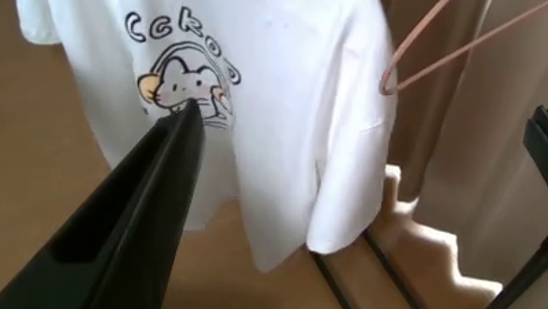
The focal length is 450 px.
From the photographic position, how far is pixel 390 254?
1.318 meters

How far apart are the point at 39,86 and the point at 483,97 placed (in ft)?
5.152

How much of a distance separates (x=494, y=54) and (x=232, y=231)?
2.975 ft

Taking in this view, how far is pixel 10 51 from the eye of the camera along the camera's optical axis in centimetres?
187.3

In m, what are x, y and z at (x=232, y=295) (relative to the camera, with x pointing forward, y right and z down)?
(1.267, -0.111, 0.395)

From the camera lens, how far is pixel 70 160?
1.540 meters

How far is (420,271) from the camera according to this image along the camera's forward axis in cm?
127.8

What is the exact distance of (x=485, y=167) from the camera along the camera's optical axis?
0.991m

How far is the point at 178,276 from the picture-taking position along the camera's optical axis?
4.263 ft

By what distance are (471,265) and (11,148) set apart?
1512mm

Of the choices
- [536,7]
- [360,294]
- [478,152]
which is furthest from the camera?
[360,294]

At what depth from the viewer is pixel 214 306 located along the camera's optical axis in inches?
49.20

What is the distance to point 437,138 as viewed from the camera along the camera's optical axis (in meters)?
1.162

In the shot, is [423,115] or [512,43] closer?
[512,43]

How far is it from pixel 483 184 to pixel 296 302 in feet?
1.986

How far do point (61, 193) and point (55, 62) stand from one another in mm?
635

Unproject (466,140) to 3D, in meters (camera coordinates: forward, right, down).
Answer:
(1.043, 0.478, -0.034)

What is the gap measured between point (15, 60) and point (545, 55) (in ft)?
6.130

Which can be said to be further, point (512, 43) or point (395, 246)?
point (395, 246)

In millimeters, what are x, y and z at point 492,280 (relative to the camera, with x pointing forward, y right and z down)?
(1187, 621, 361)

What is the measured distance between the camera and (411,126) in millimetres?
1230

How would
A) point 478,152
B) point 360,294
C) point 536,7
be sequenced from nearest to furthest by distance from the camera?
1. point 536,7
2. point 478,152
3. point 360,294
